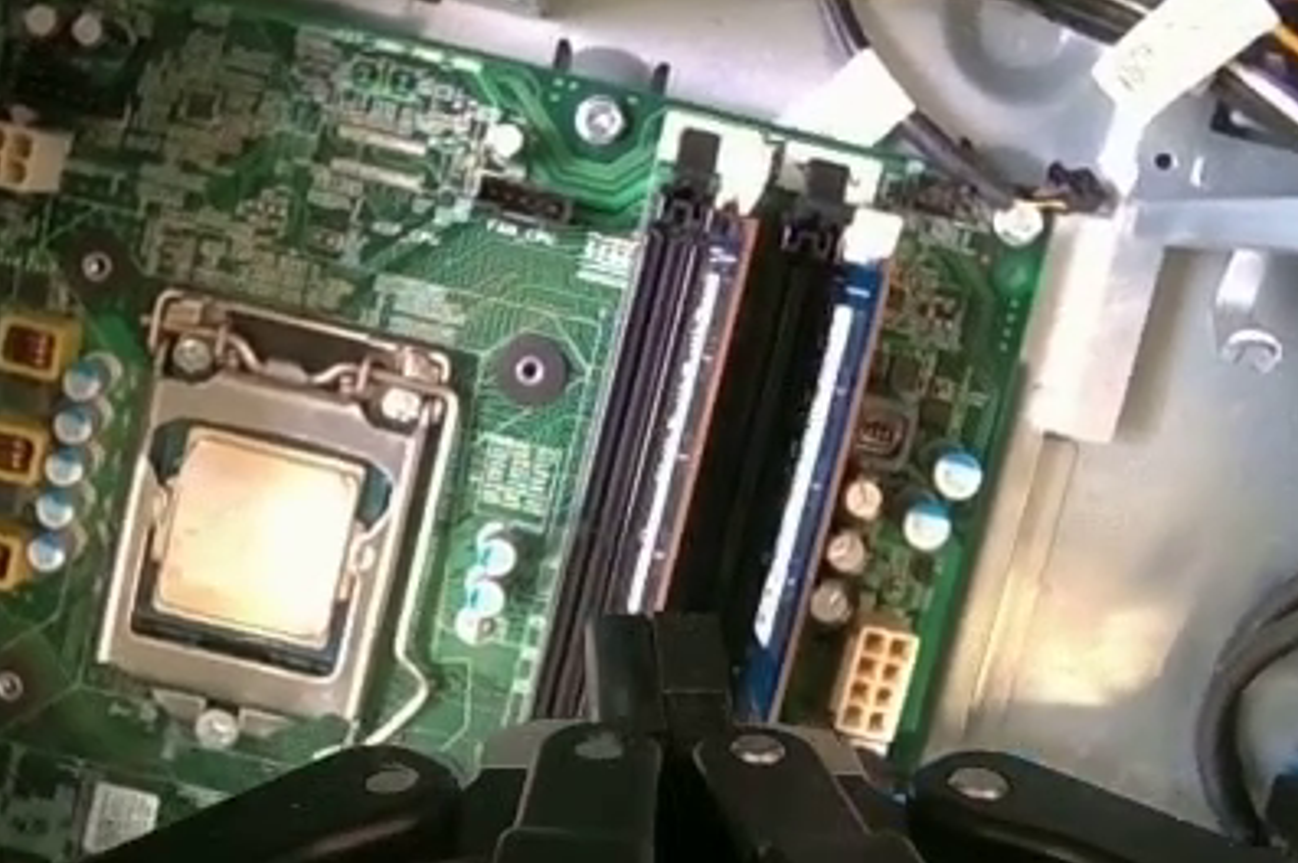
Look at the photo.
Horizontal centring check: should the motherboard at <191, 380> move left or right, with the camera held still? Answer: right
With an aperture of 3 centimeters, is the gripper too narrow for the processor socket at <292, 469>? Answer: yes
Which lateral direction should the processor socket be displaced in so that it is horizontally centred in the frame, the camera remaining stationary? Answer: right
